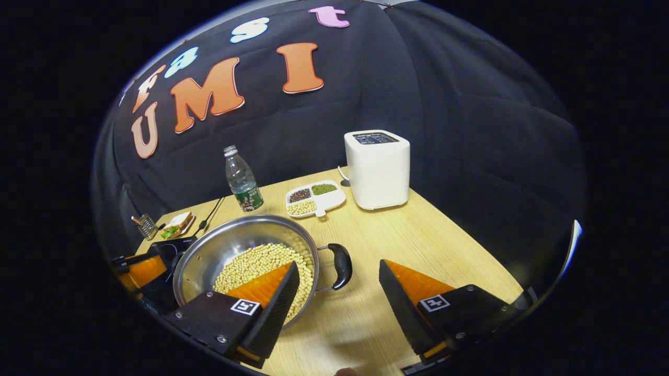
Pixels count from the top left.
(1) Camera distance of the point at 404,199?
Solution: Approximately 0.342 meters
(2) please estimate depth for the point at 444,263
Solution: Approximately 0.195 meters
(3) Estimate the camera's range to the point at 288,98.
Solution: Approximately 0.530 meters
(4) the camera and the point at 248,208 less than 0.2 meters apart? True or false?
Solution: False
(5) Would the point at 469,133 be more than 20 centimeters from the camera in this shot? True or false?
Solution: True
